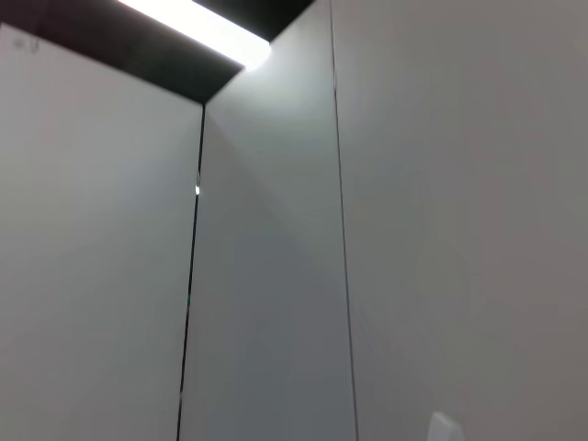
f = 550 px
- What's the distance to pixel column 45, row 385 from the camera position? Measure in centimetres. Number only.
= 79.2
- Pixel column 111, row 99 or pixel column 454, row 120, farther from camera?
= pixel column 111, row 99
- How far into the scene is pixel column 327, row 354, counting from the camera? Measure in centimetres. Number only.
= 66.5
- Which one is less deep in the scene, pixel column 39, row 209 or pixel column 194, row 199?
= pixel column 39, row 209
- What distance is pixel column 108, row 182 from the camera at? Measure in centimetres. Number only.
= 98.6
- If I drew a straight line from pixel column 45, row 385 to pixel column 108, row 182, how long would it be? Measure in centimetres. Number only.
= 35.8
